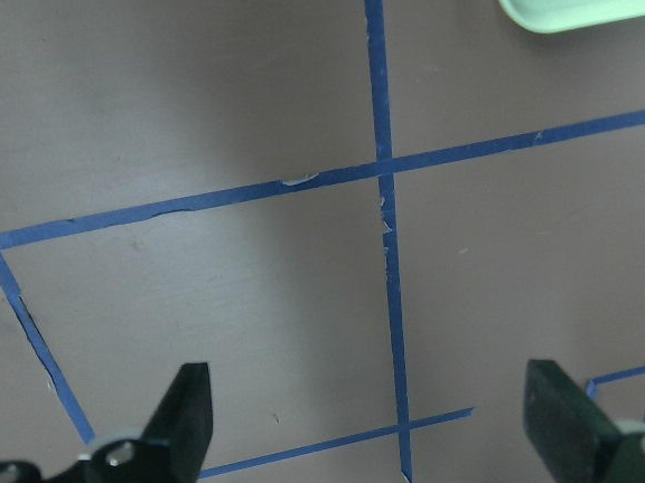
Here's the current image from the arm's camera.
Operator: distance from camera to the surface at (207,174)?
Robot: The depth is 12.1 inches.
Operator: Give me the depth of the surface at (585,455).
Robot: It's roughly 4.3 inches from the lens.
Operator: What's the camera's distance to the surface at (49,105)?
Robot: Somewhere near 10.8 inches.
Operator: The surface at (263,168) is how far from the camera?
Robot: Close to 12.2 inches.
